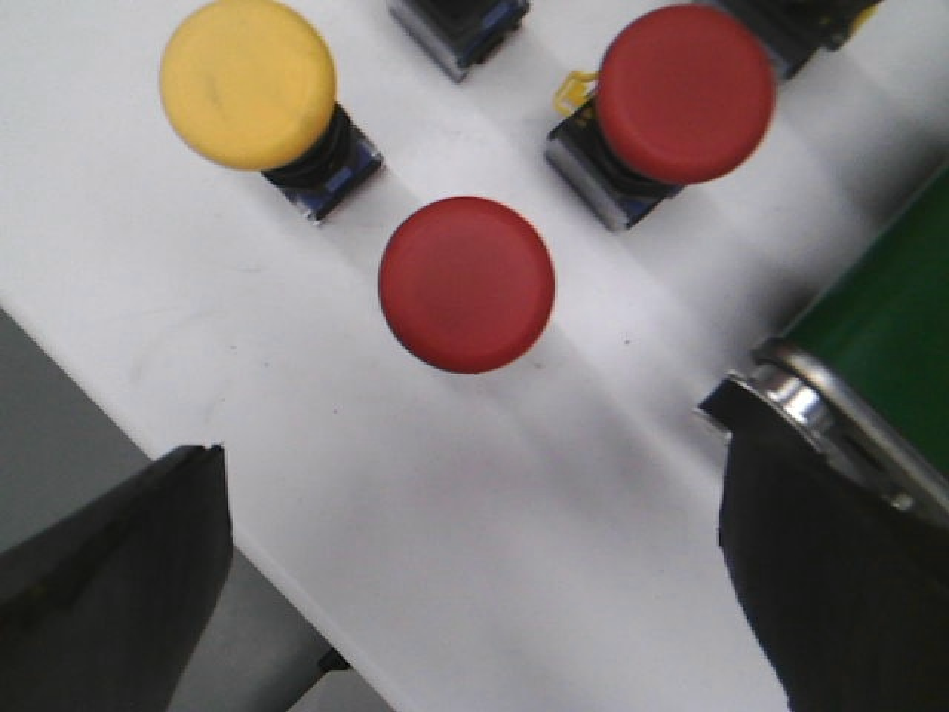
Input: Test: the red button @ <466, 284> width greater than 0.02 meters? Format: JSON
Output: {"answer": true}
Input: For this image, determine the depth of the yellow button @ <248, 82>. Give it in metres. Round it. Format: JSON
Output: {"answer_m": 0.16}
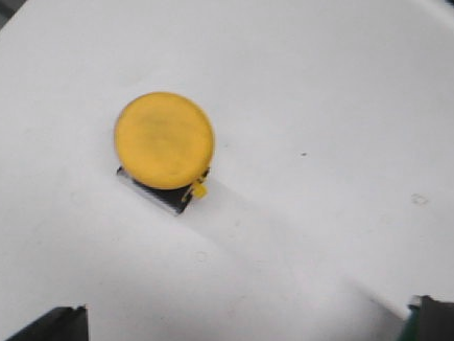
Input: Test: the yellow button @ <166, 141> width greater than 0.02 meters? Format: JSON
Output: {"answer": true}
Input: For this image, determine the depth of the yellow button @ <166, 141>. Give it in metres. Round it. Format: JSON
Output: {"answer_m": 0.19}
